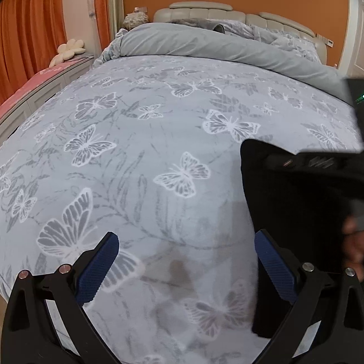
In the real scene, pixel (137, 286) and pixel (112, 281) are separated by 2.8 cm, point to point.
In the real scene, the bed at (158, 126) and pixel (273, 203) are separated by 23.6 cm, point to point.
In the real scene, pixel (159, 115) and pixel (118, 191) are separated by 18.9 cm, point to point.
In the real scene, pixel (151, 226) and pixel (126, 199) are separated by 5.2 cm, point to point.
